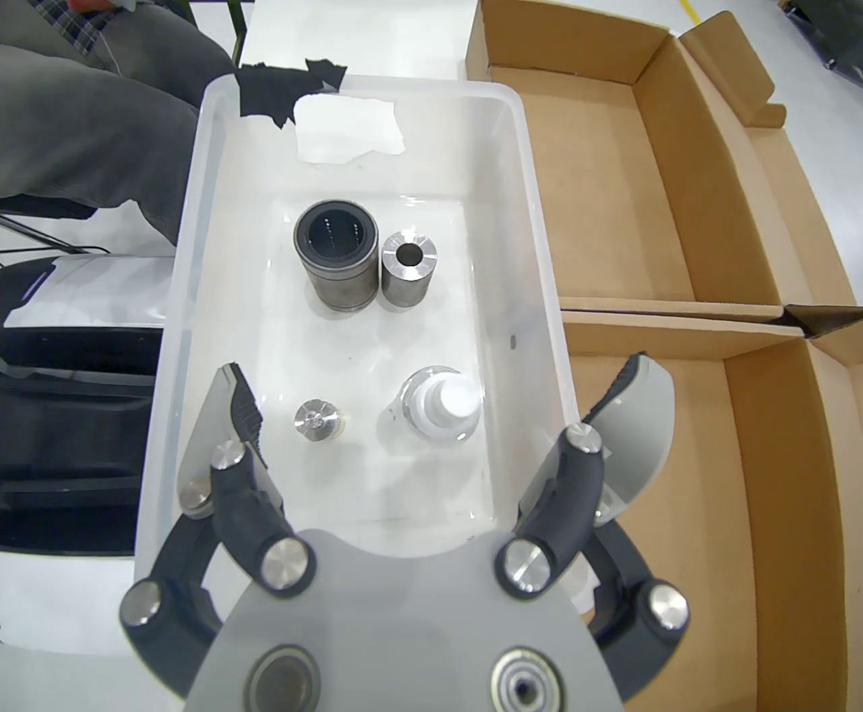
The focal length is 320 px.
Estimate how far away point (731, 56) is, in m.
0.309
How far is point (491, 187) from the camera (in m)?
0.240
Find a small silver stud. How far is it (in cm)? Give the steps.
Position in the image: (315, 418)
Endpoints: (312, 400), (322, 440)
Span in pixels = √((322 - 312)² + (440 - 400)²) = 41 px
True span ≈ 2.5 cm
Depth = focal length × true span / span in pixels = 320 × 2.5 / 41 = 19.5 cm
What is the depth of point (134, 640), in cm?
5.8
